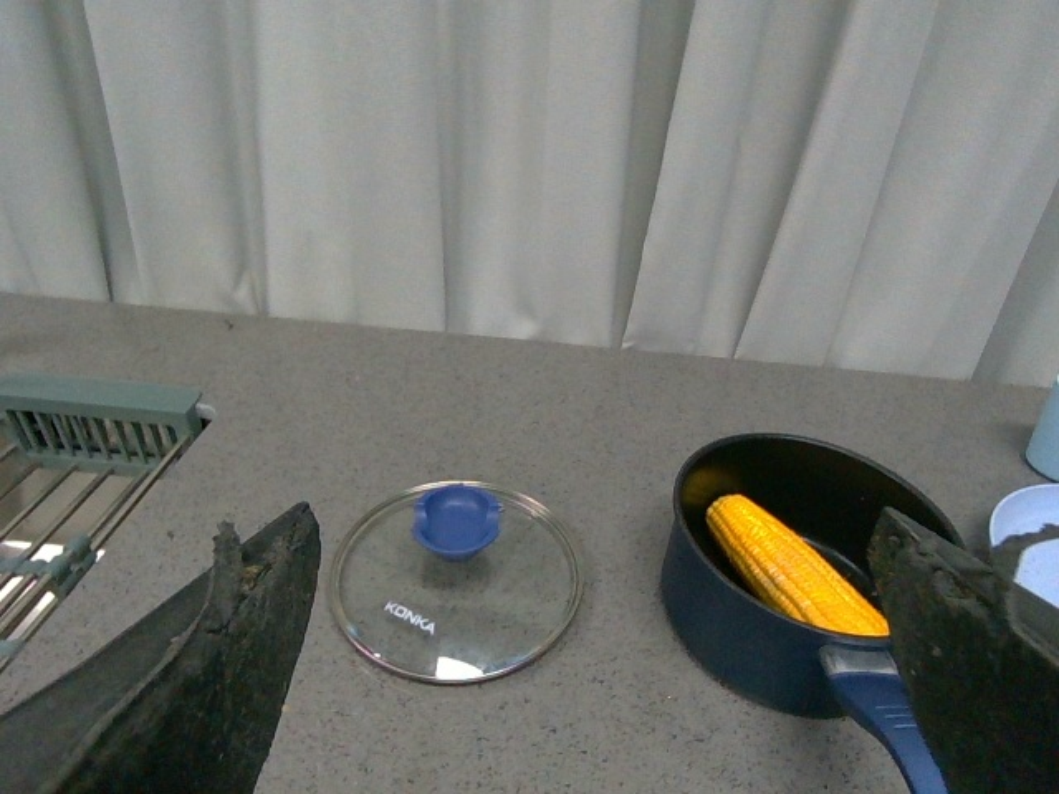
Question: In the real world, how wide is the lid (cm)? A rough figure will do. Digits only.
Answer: 17

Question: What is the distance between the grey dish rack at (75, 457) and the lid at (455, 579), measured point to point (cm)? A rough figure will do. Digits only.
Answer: 44

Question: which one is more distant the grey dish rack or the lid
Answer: grey dish rack

